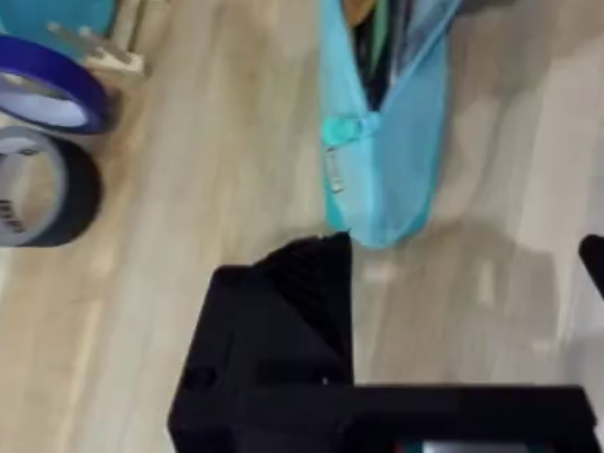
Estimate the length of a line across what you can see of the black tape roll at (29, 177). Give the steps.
Actual size ≈ 8.9 cm
Endpoints: (29, 129), (29, 245)
Size in pixels = 245 − 129 = 116 px
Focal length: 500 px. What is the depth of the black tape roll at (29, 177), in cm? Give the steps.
Depth = focal length × actual size ÷ size in pixels = 500 × 8.9 ÷ 116 = 38.4 cm
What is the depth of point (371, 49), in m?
0.38
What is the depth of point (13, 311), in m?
0.43
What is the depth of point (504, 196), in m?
0.40
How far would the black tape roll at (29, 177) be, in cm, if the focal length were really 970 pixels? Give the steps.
Depth = focal length × actual size ÷ size in pixels = 970 × 8.9 ÷ 116 = 74.4 cm
